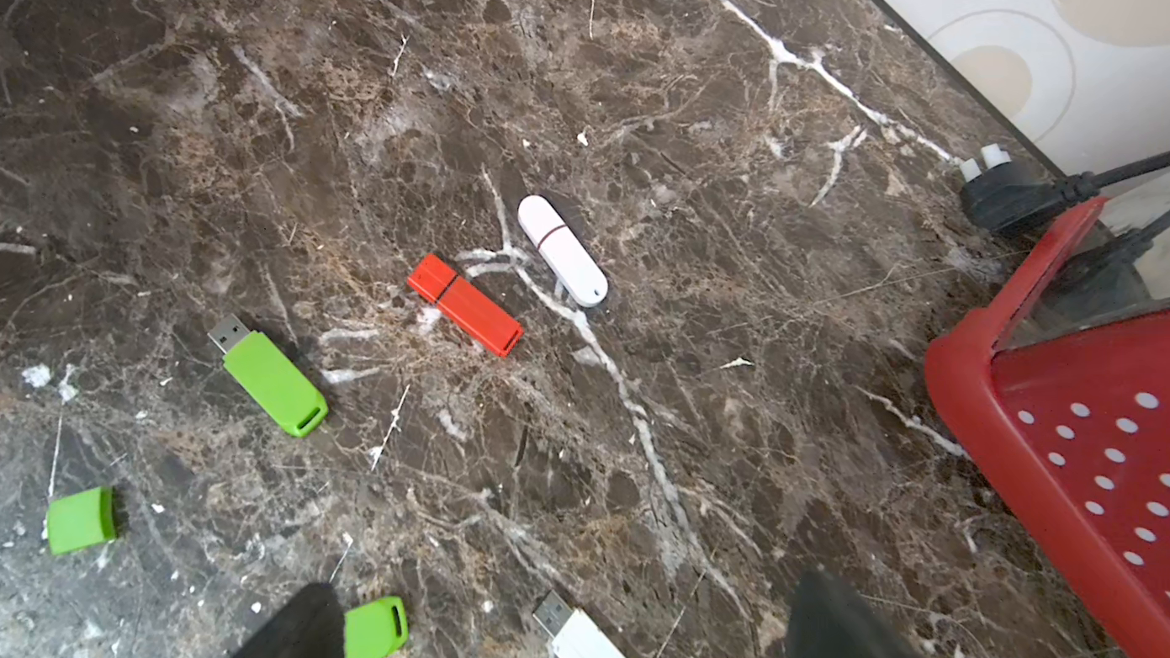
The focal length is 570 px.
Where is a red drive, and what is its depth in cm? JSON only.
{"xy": [436, 281], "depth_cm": 25.6}
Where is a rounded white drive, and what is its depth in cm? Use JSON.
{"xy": [542, 225], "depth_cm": 27.6}
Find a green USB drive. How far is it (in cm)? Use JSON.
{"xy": [262, 368], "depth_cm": 22.9}
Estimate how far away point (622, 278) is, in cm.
28.5
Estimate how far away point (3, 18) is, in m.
0.26
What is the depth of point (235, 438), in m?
0.23
